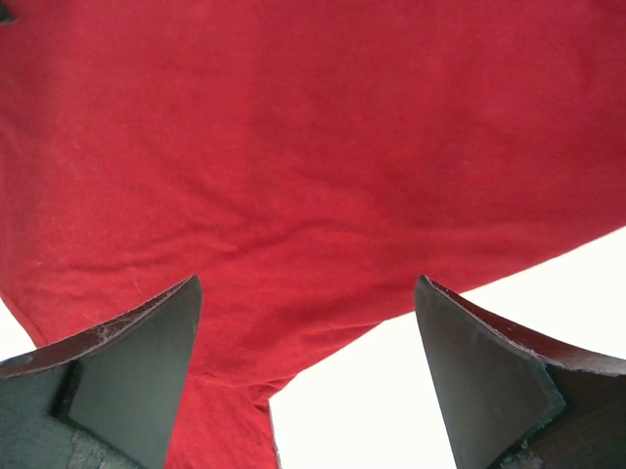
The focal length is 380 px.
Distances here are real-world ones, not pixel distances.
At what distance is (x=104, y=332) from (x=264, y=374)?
24.2 cm

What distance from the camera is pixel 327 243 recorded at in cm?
28.3

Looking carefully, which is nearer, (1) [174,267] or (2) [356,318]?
(2) [356,318]

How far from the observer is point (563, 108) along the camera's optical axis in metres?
0.226

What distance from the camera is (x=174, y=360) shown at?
0.121 metres

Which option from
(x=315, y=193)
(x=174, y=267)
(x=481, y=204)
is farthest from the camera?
(x=174, y=267)

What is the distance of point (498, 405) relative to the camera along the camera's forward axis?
8.4 centimetres

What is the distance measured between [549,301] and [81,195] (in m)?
0.379

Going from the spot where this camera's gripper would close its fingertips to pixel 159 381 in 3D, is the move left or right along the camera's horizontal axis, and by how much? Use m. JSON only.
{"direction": "left", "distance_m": 0.042}

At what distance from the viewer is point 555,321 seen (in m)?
0.258

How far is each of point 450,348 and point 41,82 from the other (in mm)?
382

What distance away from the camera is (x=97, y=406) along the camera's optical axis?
7.8cm

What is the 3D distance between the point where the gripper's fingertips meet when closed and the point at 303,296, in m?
0.150

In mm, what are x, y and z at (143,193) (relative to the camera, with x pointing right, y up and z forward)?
(-140, 35, 317)

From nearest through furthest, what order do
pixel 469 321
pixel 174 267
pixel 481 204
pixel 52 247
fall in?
pixel 469 321
pixel 481 204
pixel 174 267
pixel 52 247

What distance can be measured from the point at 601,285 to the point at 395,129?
17.0 cm

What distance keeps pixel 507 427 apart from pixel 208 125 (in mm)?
275

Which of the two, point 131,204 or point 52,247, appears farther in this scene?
point 52,247

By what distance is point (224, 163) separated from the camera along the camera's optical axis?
0.295m

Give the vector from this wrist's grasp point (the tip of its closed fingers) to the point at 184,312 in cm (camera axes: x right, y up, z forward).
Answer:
(-4.1, -0.5, -1.9)

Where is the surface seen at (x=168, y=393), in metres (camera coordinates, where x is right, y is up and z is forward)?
(-0.043, -0.048, 0.116)

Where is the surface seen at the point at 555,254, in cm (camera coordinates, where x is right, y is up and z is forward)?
(15.5, -1.2, 24.1)

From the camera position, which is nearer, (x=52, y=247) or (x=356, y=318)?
(x=356, y=318)

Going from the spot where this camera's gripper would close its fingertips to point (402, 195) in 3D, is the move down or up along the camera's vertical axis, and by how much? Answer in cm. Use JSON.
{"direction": "up", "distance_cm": 4.8}

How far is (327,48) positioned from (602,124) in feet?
0.581

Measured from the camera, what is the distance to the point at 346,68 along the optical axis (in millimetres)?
262

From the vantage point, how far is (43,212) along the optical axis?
0.345m
